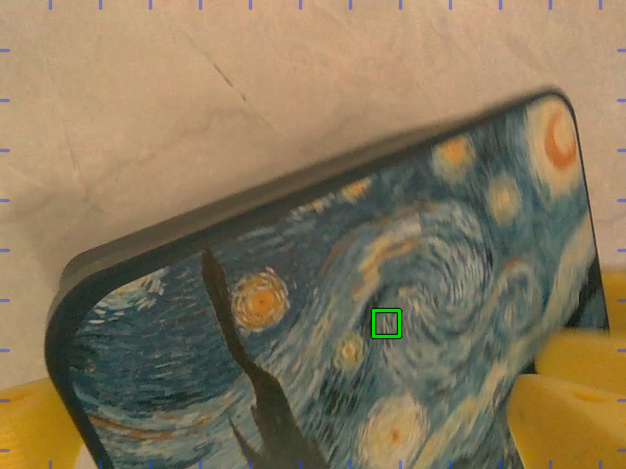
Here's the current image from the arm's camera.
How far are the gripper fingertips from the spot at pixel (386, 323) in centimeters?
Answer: About 2.9 cm
